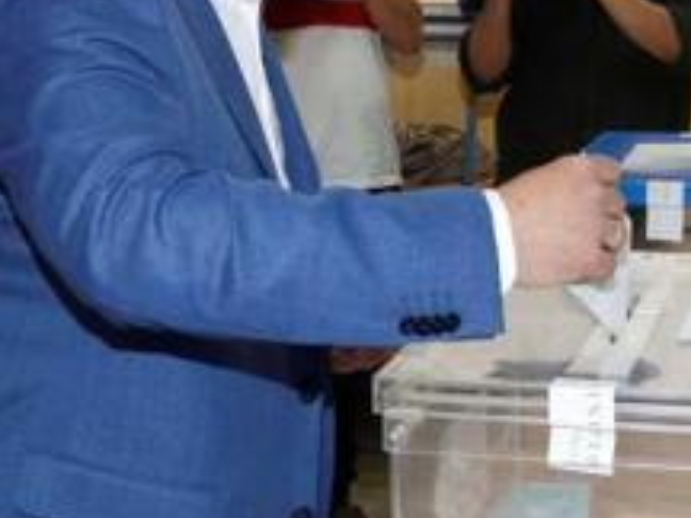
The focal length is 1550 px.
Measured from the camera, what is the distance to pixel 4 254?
1301mm

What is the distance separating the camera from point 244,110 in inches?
52.2

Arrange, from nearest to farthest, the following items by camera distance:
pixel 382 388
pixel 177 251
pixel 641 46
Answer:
1. pixel 177 251
2. pixel 382 388
3. pixel 641 46

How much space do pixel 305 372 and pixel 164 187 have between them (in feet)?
1.32

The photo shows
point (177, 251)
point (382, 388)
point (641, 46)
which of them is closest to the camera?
point (177, 251)

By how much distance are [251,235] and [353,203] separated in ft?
0.27

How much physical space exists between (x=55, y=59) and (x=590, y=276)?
419mm

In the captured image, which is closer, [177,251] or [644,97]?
[177,251]

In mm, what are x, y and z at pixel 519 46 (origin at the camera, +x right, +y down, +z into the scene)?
(355, -435, 3130)

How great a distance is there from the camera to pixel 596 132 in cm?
308

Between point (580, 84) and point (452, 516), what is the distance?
1.83 meters

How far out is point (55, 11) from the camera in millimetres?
1159

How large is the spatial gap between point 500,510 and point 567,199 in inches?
16.0

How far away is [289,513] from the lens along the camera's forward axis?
1424mm

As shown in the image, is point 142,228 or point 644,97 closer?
point 142,228

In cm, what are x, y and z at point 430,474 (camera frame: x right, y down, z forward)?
(7, 18, 132)

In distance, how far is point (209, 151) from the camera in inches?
49.0

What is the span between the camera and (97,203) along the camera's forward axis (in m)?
1.08

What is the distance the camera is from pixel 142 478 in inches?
50.7

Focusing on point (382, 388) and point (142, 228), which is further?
point (382, 388)

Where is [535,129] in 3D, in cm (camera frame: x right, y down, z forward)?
(39, -26, 314)

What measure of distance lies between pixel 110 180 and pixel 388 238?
7.6 inches

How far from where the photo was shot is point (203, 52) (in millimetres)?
1290
